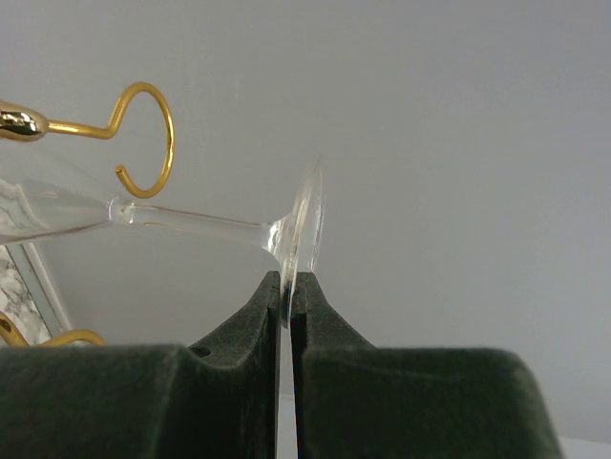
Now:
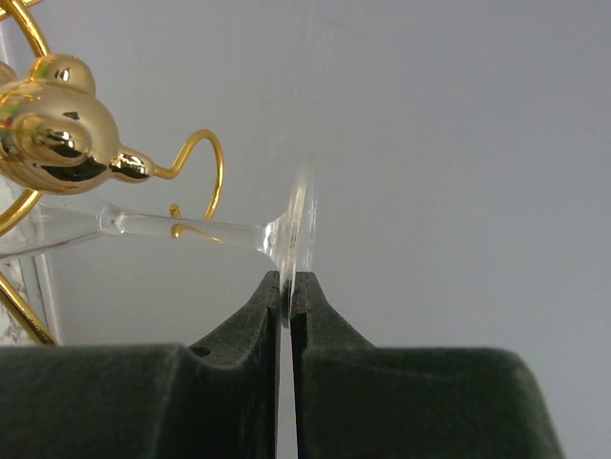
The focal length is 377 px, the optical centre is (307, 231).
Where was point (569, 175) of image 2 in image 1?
[546, 79]
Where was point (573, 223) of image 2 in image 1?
[552, 130]
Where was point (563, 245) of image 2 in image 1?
[543, 154]
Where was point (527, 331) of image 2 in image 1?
[512, 244]
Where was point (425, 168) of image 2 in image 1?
[397, 90]
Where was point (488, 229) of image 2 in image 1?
[467, 146]
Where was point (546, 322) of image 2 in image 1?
[530, 234]
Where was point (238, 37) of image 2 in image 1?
out of view
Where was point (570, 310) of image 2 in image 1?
[553, 219]
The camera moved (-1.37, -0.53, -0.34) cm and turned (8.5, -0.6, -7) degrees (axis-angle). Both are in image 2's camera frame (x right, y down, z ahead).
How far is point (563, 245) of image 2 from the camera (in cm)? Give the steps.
Same point in image 1: (543, 154)
Lens distortion: small
Without the rotation = (543, 154) rotated by (-8.5, 0.6, 7) degrees = (550, 240)
Parallax in x = 550 - 563 = -13 px
Pixels from centre = 550 - 307 = 243 px
Depth = (focal length * move right - pixels from centre * move ahead) / parallax = (377 * (-1.37) - 243 * (-0.34)) / (-13) = (-516.49 - (-82.62)) / (-13) = -433.87 / (-13) = 33.4 cm
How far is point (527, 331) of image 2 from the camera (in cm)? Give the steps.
Same point in image 1: (512, 244)
Lens distortion: small
Without the rotation = (512, 244) rotated by (-8.5, 0.6, 7) degrees = (515, 327)
Parallax in x = 515 - 527 = -12 px
Pixels from centre = 515 - 307 = 208 px
Depth = (focal length * move right - pixels from centre * move ahead) / parallax = (377 * (-1.37) - 208 * (-0.34)) / (-12) = (-516.49 - (-70.72)) / (-12) = -445.77 / (-12) = 37.1 cm
